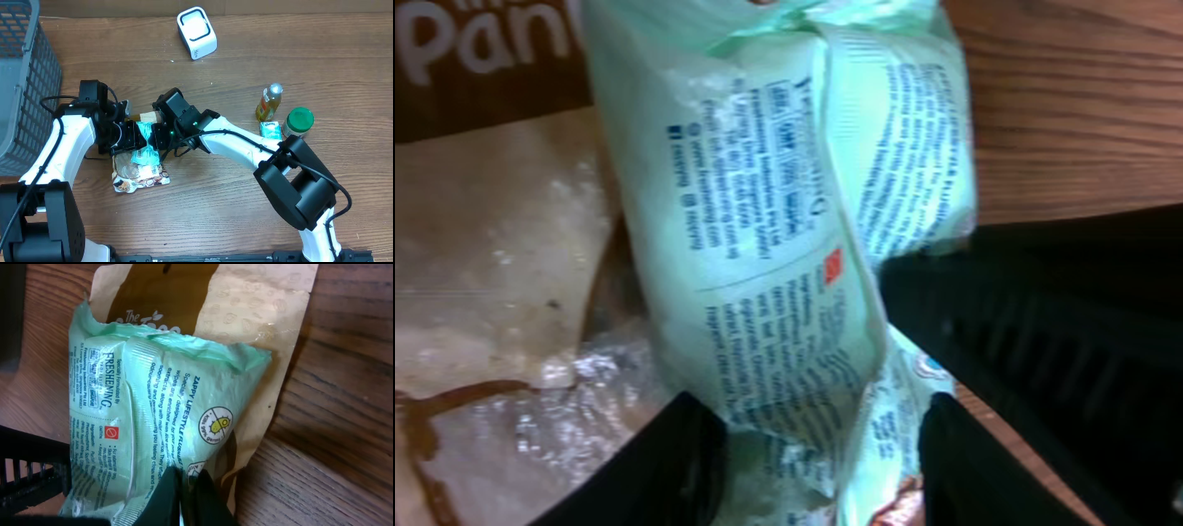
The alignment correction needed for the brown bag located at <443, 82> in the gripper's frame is 72 millimeters to the left and 52 millimeters up.
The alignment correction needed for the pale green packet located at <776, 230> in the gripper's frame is 5 millimeters to the left and 32 millimeters up.
